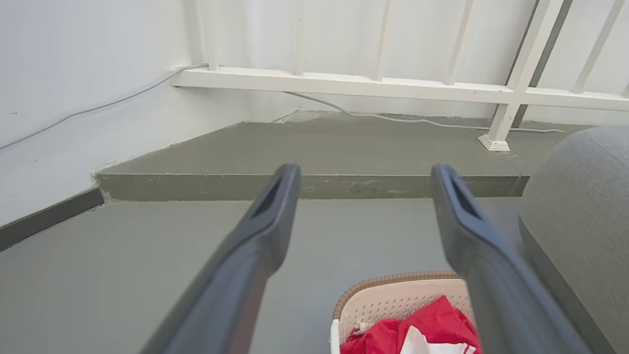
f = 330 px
The camera is separated from the spot at column 104, row 211 by 76.7 cm.
Between the spot at column 580, row 36 and the spot at column 609, row 213, the one that lies farther from the camera is the spot at column 580, row 36.
Between the spot at column 609, row 213 and the spot at column 426, row 59, the distance is 69.4 cm.
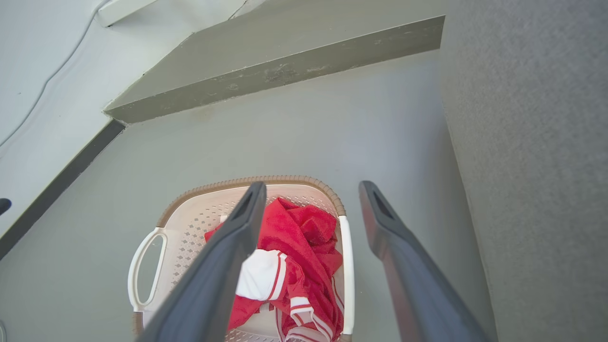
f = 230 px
The camera is separated from the spot at column 532, row 167 by 13.6 cm.
Between the spot at column 84, row 225 and the spot at column 68, row 328, the one that lies farther from the camera is the spot at column 84, row 225.
Between the spot at column 532, row 167 and the spot at column 68, row 328, the distance is 85.8 cm.
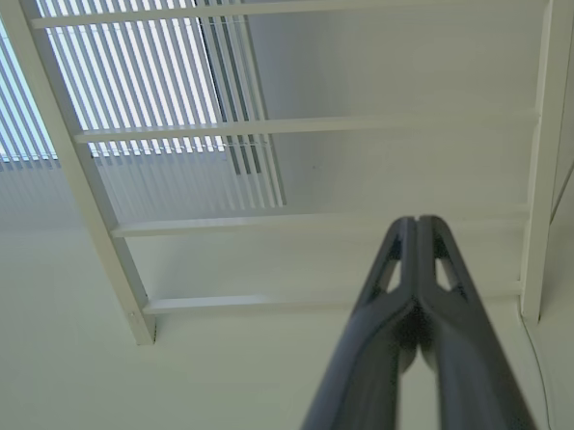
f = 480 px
The camera is separated from the spot at column 83, row 317 by 127.0 cm.
Between the spot at column 538, row 335 and the spot at column 78, row 97, the distance is 105.6 cm.
